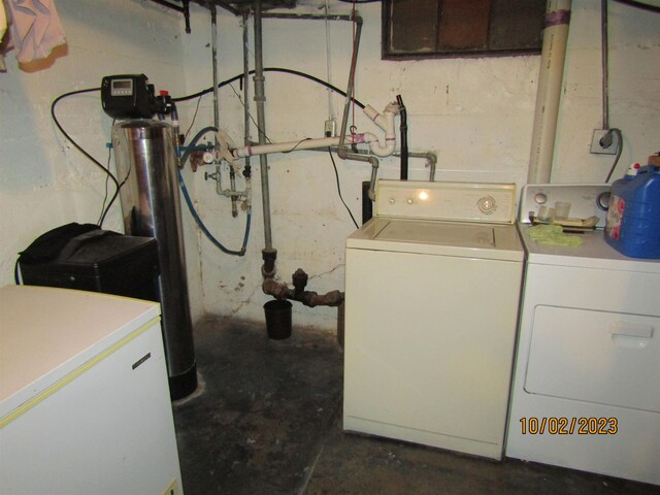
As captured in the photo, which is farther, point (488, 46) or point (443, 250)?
point (488, 46)

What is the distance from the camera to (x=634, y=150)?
6.35ft

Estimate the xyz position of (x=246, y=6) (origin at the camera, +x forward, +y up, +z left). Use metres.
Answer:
(2.19, 1.34, 0.46)

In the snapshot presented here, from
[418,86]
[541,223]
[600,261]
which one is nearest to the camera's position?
[600,261]

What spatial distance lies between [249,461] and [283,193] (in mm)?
1503

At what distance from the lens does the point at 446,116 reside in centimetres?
213

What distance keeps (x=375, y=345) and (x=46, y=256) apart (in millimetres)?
1294

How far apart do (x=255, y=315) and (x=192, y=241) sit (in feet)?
2.19

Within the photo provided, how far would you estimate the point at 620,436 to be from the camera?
4.83 feet

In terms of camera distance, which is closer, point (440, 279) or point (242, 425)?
point (440, 279)

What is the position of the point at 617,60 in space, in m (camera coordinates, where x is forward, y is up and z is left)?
(1.86, 0.88, -1.35)

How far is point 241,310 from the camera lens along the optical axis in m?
2.80

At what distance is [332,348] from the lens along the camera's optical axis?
8.16ft

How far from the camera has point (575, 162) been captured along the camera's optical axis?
6.64 feet

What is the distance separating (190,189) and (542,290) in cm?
214

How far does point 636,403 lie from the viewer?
1428 mm

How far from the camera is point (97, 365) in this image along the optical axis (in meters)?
0.96

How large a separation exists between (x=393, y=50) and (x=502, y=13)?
0.55m

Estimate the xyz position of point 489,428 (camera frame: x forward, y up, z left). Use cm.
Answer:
(159, -73, -64)

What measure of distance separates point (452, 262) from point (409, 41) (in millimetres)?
1304

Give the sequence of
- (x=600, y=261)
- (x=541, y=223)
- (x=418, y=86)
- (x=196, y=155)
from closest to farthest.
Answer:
(x=600, y=261), (x=541, y=223), (x=418, y=86), (x=196, y=155)

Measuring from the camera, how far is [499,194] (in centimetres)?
184

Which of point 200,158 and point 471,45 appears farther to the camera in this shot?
point 200,158
